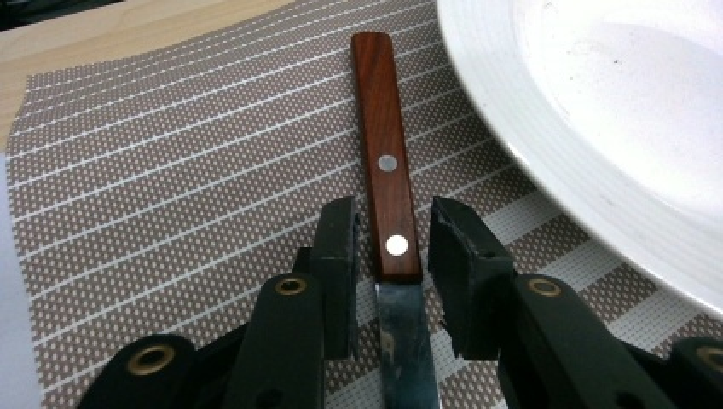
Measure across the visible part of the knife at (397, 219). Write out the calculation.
Actual span ≈ 1.1 cm
Edges: (370, 223), (414, 217)
Span in the image = √((414 − 370)² + (223 − 217)²) = 44 px
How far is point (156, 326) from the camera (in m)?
0.099
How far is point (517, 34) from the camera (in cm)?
12.4
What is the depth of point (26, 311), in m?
0.099
